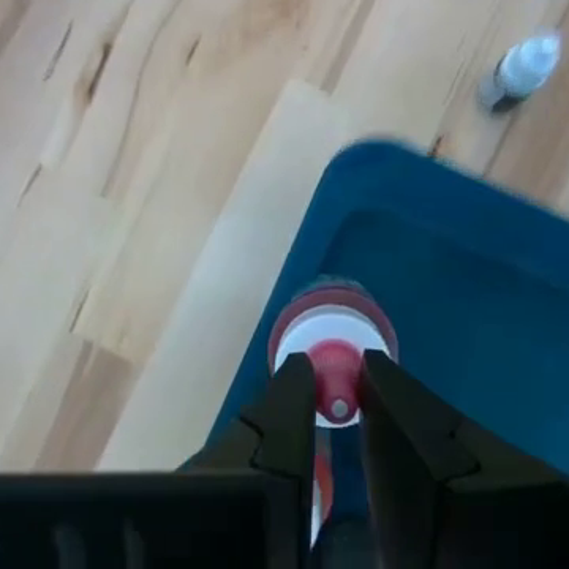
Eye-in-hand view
Prompt: gripper aperture needed for the white-capped bottle located at (520, 73)?
Response: 17 millimeters

Prompt: Give me the range from the camera to the white-capped bottle located at (520, 73).
Response: 188 millimeters

Prompt: What size is the white-capped bottle located at (520, 73) along its longest edge?
Response: 41 millimeters

